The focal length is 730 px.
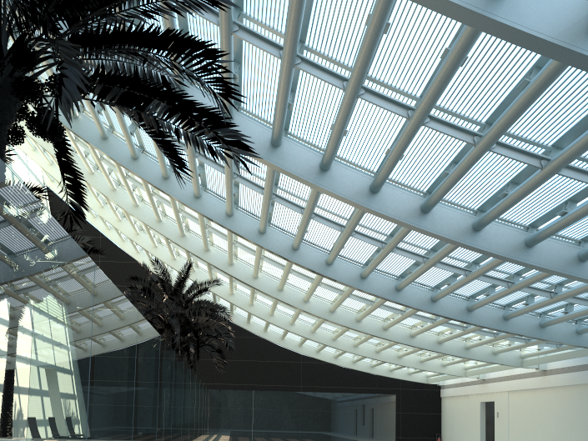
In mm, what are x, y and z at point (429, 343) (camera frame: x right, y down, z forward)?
(4638, 4162, 24743)

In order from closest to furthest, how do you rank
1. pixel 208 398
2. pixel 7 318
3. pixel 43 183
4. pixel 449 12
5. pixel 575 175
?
pixel 7 318 → pixel 449 12 → pixel 575 175 → pixel 208 398 → pixel 43 183

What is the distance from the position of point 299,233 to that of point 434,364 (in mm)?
15603

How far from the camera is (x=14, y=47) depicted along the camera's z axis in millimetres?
7083

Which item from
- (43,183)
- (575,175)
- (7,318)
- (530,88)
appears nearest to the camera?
(7,318)

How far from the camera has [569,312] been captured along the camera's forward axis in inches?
691

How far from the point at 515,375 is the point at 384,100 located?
2004 cm

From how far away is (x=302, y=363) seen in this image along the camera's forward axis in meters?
36.7

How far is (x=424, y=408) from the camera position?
3665 cm

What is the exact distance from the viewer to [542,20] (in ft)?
23.6

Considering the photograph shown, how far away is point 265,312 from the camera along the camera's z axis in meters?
30.7

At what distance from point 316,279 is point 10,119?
14602 mm

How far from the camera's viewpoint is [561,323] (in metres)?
19.0

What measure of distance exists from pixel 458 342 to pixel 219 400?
1423cm

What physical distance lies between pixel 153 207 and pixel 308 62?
1401 centimetres

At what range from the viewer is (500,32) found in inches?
287

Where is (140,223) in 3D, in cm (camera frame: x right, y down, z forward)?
(-594, 9, 2826)

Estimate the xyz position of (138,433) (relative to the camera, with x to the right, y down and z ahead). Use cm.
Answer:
(-204, 278, 916)

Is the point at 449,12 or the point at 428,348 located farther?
the point at 428,348

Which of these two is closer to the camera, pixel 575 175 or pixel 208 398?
pixel 575 175

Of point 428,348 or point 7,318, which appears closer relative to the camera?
point 7,318

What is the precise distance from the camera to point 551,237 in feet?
43.4

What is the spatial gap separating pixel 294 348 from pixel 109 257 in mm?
10641
